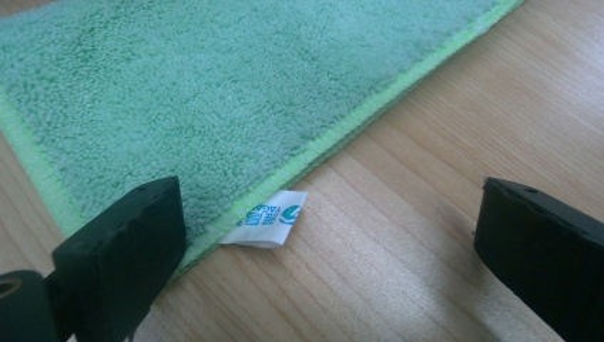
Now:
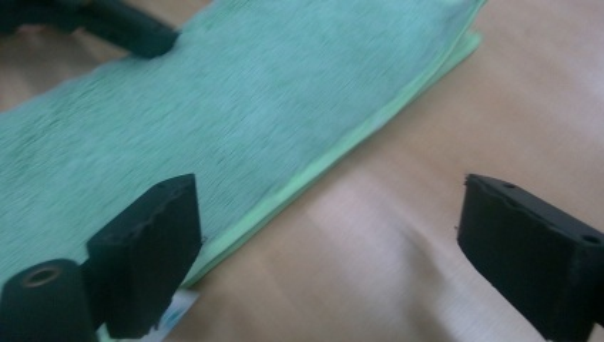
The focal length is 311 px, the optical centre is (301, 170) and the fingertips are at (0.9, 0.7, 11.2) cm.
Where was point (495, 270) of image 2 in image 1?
[517, 279]
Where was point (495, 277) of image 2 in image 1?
[518, 286]
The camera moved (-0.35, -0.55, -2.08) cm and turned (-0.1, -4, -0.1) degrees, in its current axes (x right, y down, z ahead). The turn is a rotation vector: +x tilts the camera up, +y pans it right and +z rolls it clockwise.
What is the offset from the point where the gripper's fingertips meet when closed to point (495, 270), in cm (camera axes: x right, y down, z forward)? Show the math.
In image 1: (517, 279)
Lens distortion: small
Corrected for the turn = (517, 279) rotated by (0.1, 4, 0.1) degrees = (551, 285)
Shift in x = 551 − 495 = 56 px
Pixels from centre = 551 − 301 = 250 px
Depth = (focal length × move right − pixels from centre × move ahead) / shift = (311 × (-0.35) − 250 × (-2.08)) / 56 = (-108.85 − (-520)) / 56 = 411.15 / 56 = 7.3 cm
Right of the camera = (x − centre x) × depth / focal length = (495 − 301) × 7.3 / 311 = 4.6 cm
Down from the camera = (y − centre y) × depth / focal length = (270 − 170) × 7.3 / 311 = 2.3 cm
Offset = (right, down, depth) − fingertips = (4.6, 2.3, 7.3) − (0.9, 0.7, 11.2) = (3.7, 1.6, -3.9) cm
Between the fingers? maybe
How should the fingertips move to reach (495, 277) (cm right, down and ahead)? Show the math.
In image 1: (518, 286)
Lens distortion: small
Corrected for the turn = (518, 286) rotated by (0.1, 4, 0.1) degrees = (552, 292)
Shift in x = 552 − 495 = 57 px
Pixels from centre = 552 − 301 = 251 px
Depth = (focal length × move right − pixels from centre × move ahead) / shift = (311 × (-0.35) − 251 × (-2.08)) / 57 = (-108.85 − (-522.08)) / 57 = 413.23 / 57 = 7.2 cm
Right of the camera = (x − centre x) × depth / focal length = (495 − 301) × 7.2 / 311 = 4.5 cm
Down from the camera = (y − centre y) × depth / focal length = (277 − 170) × 7.2 / 311 = 2.5 cm
Offset = (right, down, depth) − fingertips = (4.5, 2.5, 7.2) − (0.9, 0.7, 11.2) = (3.6, 1.8, -4.0) cm
Between the fingers? maybe
